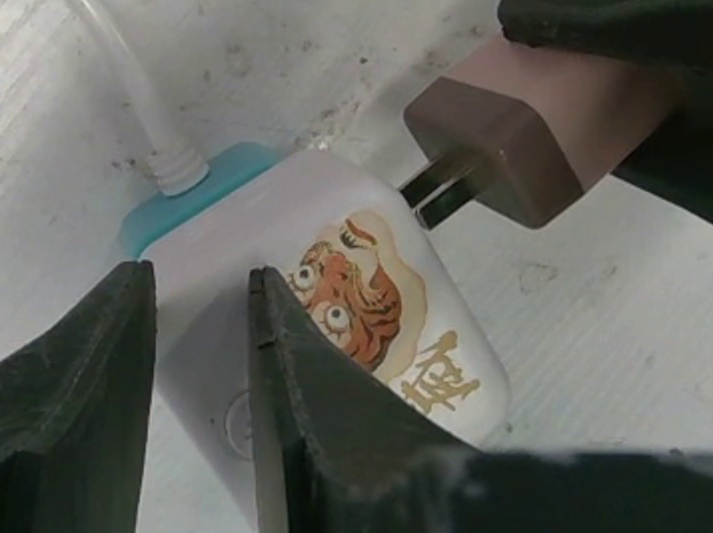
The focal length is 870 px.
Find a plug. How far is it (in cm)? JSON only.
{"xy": [530, 120], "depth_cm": 17.0}
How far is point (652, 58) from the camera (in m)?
0.15
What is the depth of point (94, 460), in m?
0.09
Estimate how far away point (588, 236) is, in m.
0.26
